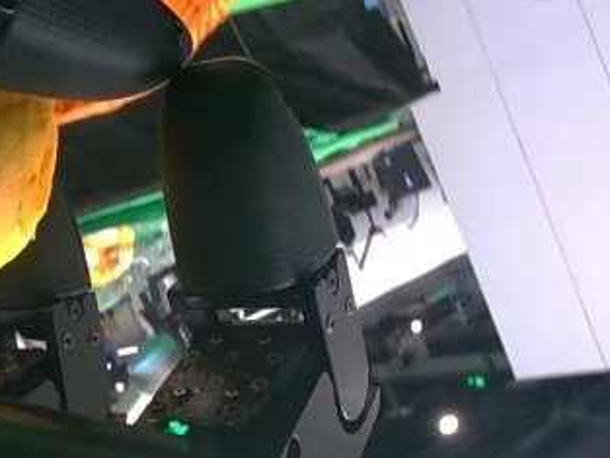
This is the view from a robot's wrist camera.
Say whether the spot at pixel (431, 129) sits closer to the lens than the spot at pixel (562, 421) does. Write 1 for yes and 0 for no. 1
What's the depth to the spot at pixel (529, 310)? Depth: 285cm.
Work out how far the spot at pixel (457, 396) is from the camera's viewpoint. Approximately 612cm.
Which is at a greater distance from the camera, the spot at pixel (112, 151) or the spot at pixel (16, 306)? The more distant is the spot at pixel (112, 151).
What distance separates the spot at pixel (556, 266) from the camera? Around 272cm.
